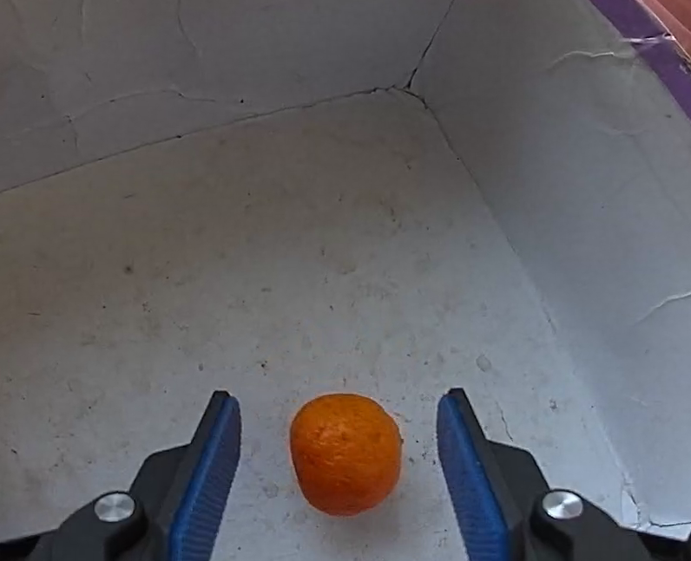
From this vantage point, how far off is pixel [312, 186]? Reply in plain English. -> Pixel [312, 186] has a depth from the camera of 218 millimeters.
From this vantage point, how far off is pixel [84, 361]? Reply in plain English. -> Pixel [84, 361] has a depth from the camera of 171 millimeters.
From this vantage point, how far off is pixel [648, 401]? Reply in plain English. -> Pixel [648, 401] has a depth from the camera of 184 millimeters.
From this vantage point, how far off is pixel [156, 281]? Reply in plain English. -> Pixel [156, 281] has a depth from the camera of 188 millimeters.
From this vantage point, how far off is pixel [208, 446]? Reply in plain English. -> Pixel [208, 446] has a depth from the camera of 95 millimeters.
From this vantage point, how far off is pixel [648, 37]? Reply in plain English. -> Pixel [648, 37] has a depth from the camera of 143 millimeters.
